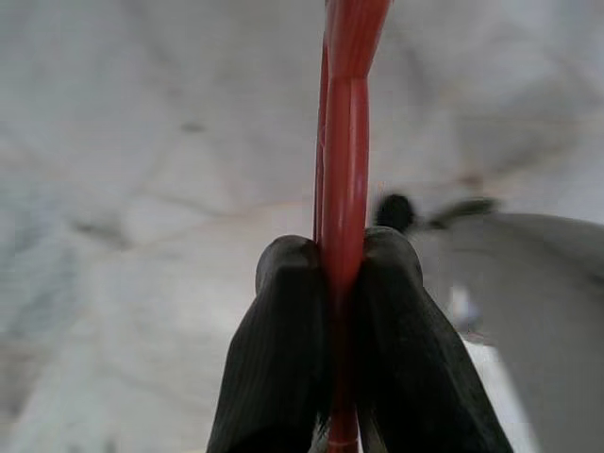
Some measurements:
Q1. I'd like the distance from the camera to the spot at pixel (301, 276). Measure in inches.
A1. About 2.6 in

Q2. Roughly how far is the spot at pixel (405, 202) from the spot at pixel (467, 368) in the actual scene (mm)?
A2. About 529 mm

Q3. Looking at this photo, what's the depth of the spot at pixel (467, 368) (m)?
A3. About 0.059 m

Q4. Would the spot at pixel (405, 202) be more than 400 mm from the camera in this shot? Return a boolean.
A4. True

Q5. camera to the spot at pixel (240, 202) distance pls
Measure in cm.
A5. About 57.5 cm

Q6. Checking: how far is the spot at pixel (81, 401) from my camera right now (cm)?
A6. About 67.8 cm

